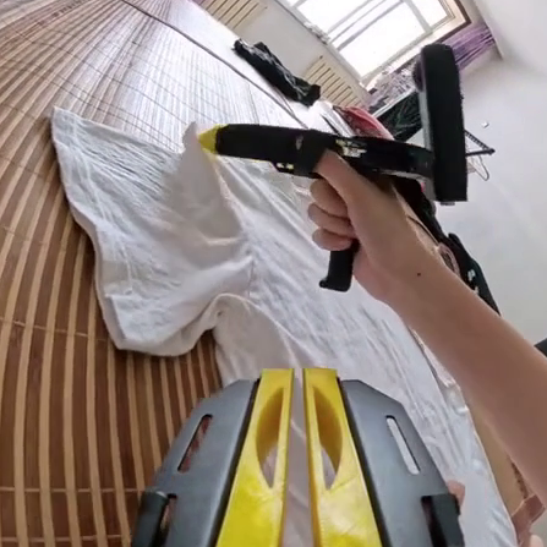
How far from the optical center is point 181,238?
35.5 centimetres

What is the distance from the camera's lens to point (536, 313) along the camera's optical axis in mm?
2448

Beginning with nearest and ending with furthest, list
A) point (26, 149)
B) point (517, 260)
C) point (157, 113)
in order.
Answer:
point (26, 149) → point (157, 113) → point (517, 260)

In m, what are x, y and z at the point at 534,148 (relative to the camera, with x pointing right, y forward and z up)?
(2.628, 2.986, 1.491)

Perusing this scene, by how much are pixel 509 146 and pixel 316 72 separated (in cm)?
223.0

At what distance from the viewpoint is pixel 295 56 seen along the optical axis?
12.091 feet

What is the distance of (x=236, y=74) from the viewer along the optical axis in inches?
37.69

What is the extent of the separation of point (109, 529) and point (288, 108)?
1212 millimetres

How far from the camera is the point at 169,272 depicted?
312mm

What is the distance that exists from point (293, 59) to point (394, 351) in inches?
159.73

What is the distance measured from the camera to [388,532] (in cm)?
5.6

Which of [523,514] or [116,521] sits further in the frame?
[523,514]

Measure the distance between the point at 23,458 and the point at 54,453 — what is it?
1.8cm

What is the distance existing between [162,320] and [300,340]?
0.569ft

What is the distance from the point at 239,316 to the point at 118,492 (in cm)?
20.5

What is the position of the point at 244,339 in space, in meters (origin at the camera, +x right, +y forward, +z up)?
(-0.029, 0.333, -0.063)

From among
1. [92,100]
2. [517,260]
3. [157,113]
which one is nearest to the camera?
[92,100]

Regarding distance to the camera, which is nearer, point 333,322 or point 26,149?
point 26,149

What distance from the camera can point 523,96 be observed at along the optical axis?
3233 mm

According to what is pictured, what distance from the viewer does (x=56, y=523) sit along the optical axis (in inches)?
4.90

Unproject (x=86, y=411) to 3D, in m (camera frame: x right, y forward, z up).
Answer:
(-0.114, 0.179, -0.075)

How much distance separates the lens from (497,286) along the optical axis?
2.823 meters
